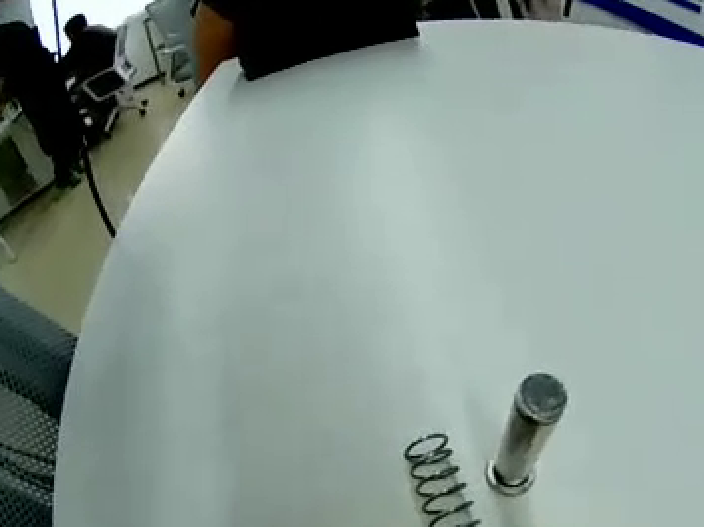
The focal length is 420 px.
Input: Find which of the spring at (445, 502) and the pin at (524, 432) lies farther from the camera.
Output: the spring
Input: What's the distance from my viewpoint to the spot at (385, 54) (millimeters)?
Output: 448 millimeters
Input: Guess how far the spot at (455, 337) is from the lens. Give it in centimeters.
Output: 16 centimeters
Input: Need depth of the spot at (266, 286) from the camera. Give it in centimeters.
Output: 20 centimeters
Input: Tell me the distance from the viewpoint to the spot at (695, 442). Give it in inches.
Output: 4 inches
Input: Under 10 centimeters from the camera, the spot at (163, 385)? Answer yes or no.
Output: no
